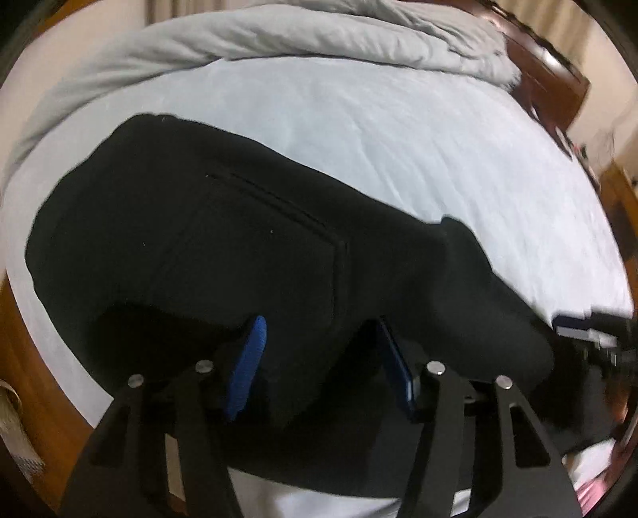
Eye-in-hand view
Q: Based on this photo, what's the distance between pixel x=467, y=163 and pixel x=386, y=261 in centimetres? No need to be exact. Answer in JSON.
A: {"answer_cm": 28}
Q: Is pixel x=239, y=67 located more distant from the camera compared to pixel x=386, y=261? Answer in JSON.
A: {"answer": true}
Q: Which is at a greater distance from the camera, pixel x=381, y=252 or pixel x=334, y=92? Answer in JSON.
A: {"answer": "pixel x=334, y=92"}
